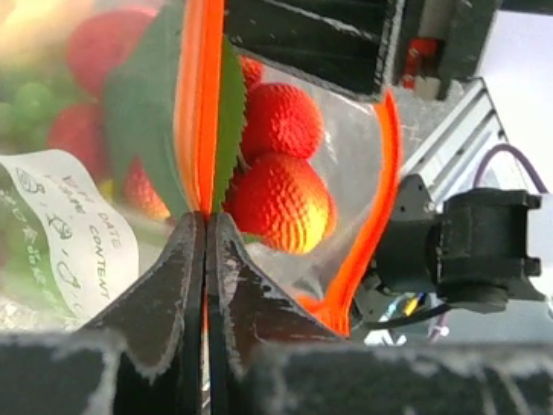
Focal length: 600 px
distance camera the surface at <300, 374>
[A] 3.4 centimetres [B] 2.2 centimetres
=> A
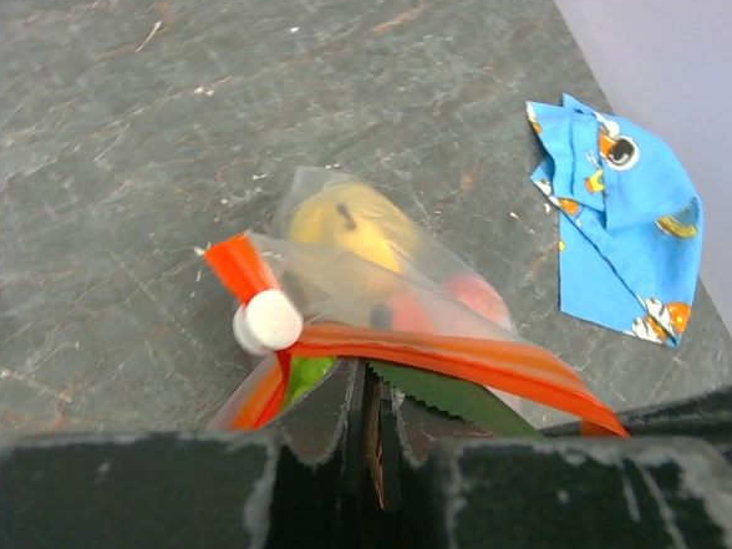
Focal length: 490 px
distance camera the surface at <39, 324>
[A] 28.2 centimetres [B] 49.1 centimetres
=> A
